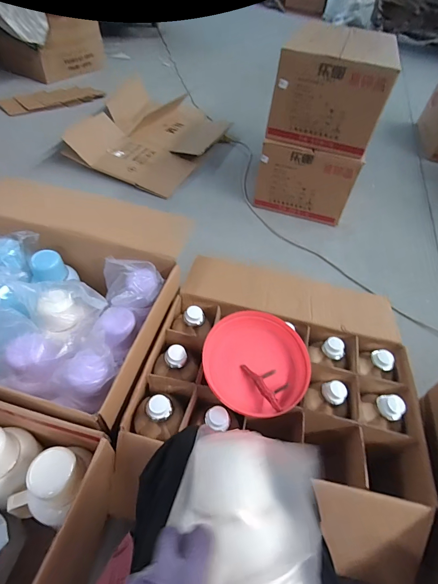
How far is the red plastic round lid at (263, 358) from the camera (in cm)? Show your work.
Opposite edges: (202, 364), (310, 364)
Actual size ~ 24.0 cm
Size in pixels = 310 - 202 = 108 px
Focal length ~ 320 px
Depth = focal length * actual size / size in pixels = 320 * 24.0 / 108 = 71.1 cm
